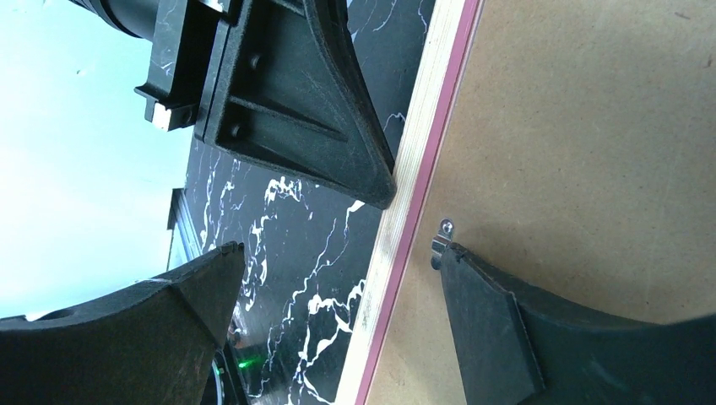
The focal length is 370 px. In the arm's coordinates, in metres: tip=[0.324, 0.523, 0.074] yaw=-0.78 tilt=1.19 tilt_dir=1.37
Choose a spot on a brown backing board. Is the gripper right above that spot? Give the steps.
Brown backing board: at (572, 187)
Where the gripper would land: (394, 245)
Offset right in the picture ≈ 0.074 m
Offset up in the picture ≈ 0.022 m
Picture right, in the arm's axes = (cos(yaw), sin(yaw)) = (cos(-0.78), sin(-0.78)) = (0.711, -0.703)
Picture up, in the arm's axes = (-sin(yaw), cos(yaw)) = (0.703, 0.711)
Move = offset right × picture right + offset up × picture up = 0.074 × (0.711, -0.703) + 0.022 × (0.703, 0.711) = (0.068, -0.036) m
Goal = tip + move = (0.324, 0.523) + (0.068, -0.036) = (0.392, 0.487) m
Distance to move = √(0.068² + (-0.036)²) = 0.077 m
Lined up (within 0.02 m)? 0.077 ≥ 0.02, so no
